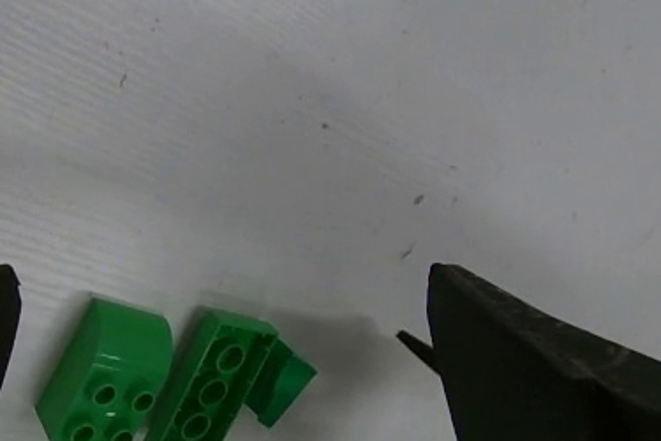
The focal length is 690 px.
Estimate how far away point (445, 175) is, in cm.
31.2
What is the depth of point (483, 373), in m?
0.116
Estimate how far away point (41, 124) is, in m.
0.207
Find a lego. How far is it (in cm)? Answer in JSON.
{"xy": [96, 401], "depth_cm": 23.1}
